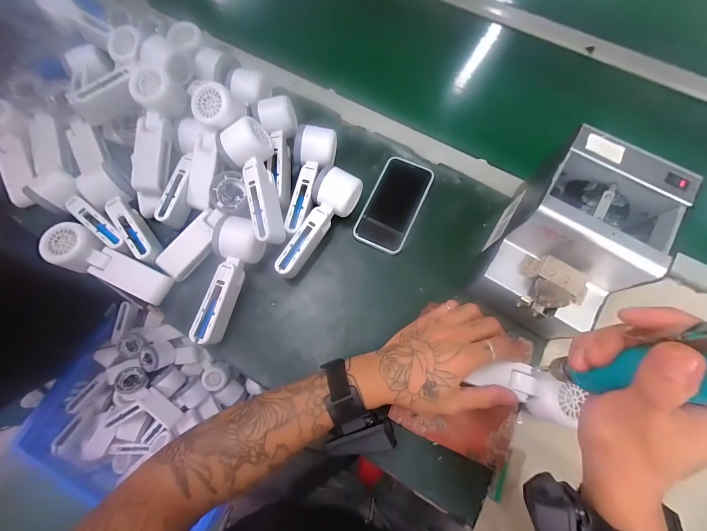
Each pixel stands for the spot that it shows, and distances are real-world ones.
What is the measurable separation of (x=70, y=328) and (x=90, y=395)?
165 millimetres

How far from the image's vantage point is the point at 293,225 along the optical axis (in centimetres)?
40.7

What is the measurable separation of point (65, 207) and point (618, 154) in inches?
25.45

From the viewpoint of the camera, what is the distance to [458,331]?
1.023ft

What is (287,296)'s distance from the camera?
1.364ft

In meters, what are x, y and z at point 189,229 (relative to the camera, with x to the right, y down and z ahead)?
(-0.218, -0.048, 0.404)

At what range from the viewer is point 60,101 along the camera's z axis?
0.42 m

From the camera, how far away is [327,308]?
1.333 feet

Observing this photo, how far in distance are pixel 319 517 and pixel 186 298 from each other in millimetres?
382

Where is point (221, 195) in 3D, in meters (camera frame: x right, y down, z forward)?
(-0.174, -0.092, 0.401)

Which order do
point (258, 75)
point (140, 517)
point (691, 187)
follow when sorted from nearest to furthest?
point (140, 517) → point (691, 187) → point (258, 75)

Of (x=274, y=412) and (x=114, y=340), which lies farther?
(x=114, y=340)

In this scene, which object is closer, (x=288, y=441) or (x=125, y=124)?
(x=288, y=441)

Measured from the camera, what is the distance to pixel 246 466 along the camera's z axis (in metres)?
0.29

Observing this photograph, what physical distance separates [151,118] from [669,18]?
1065 mm

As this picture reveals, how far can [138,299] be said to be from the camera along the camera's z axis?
1.290ft

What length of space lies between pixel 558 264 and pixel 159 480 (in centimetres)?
43.6

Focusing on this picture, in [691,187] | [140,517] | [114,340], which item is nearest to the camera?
[140,517]

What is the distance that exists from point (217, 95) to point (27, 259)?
442mm

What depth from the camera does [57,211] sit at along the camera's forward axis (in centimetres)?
39.8

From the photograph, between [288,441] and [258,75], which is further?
[258,75]

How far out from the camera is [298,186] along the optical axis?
415mm

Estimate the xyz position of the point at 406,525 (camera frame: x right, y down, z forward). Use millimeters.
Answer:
(82, 400, 469)
